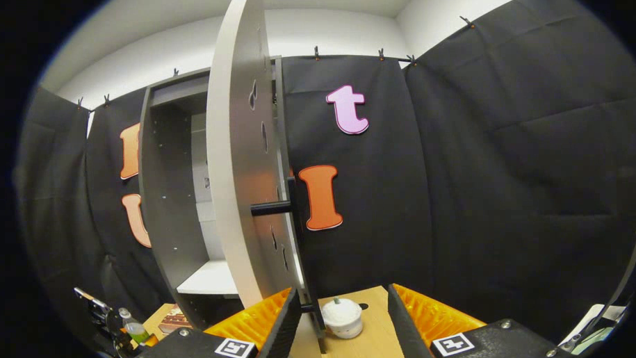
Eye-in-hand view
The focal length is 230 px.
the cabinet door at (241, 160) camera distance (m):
0.132
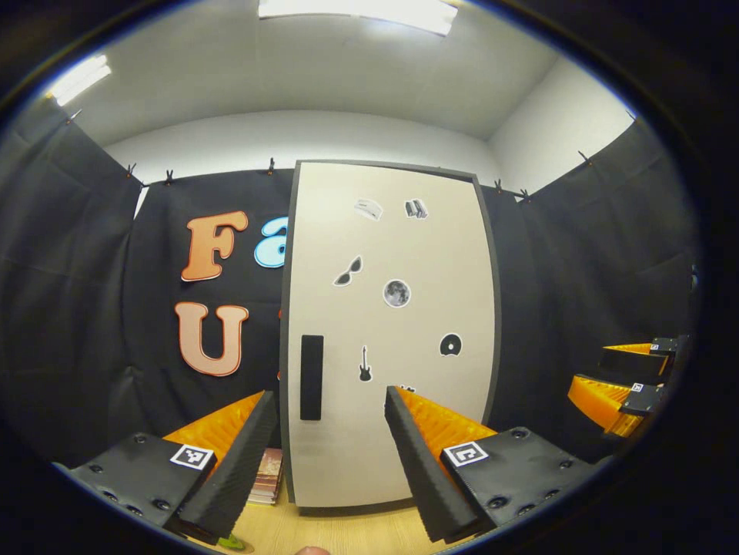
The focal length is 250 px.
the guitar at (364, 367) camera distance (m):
0.349
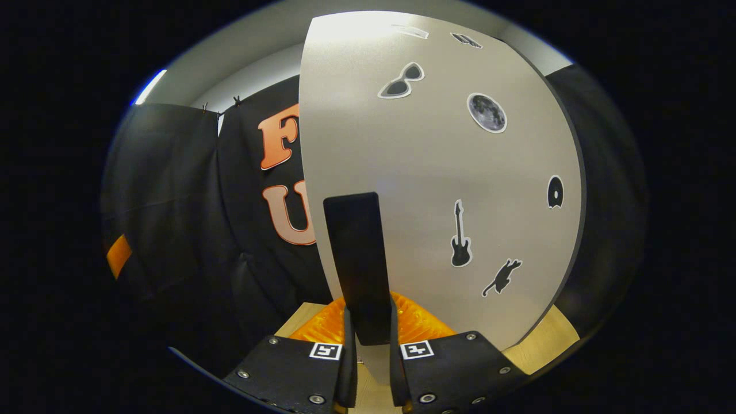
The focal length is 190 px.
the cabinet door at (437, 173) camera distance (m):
0.150
